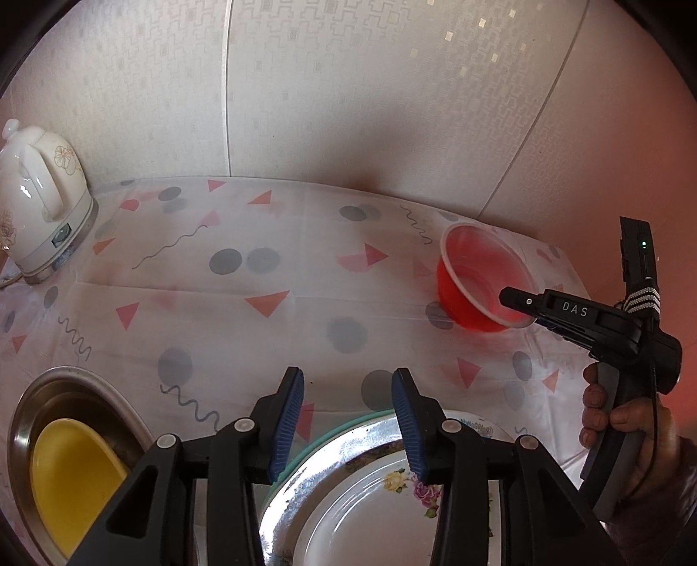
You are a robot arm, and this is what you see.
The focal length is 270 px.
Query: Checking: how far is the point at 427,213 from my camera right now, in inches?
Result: 12.6 inches.
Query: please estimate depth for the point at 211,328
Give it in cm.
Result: 18.6 centimetres.
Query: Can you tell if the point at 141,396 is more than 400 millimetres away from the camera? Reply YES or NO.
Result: NO.
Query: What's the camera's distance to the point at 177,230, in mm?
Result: 229 millimetres.
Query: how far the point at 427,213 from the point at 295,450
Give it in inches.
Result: 11.9 inches.
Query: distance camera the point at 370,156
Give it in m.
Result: 0.301 metres.
